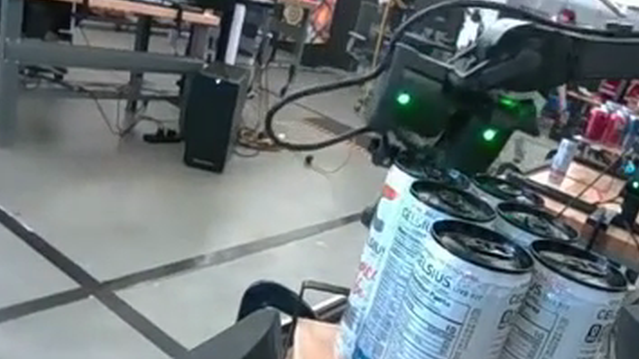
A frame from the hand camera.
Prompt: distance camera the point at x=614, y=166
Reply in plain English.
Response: 6.5 feet, roughly.

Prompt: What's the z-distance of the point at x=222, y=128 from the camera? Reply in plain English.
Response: Close to 12.2 feet.

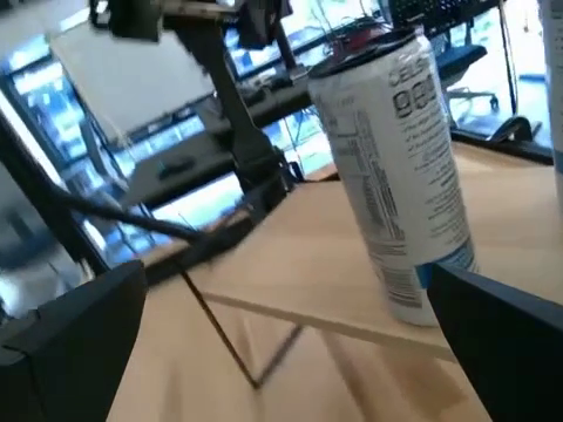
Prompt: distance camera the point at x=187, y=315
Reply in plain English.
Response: 2.0 feet, roughly.

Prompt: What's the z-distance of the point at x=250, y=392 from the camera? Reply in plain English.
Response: Close to 1.4 feet.

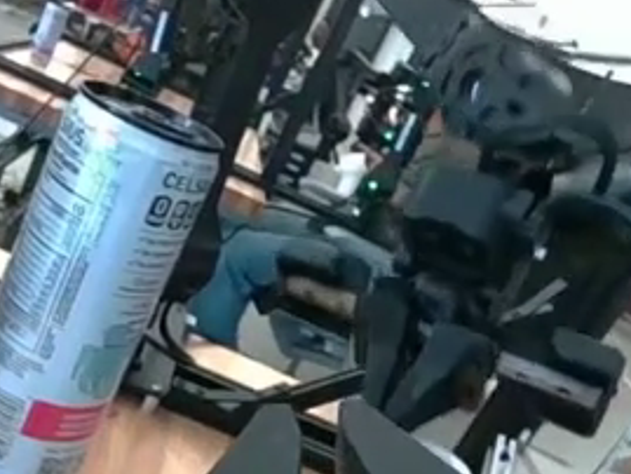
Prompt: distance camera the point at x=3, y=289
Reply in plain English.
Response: 0.9 feet, roughly.

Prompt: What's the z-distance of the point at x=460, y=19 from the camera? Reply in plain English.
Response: Close to 1.6 feet.

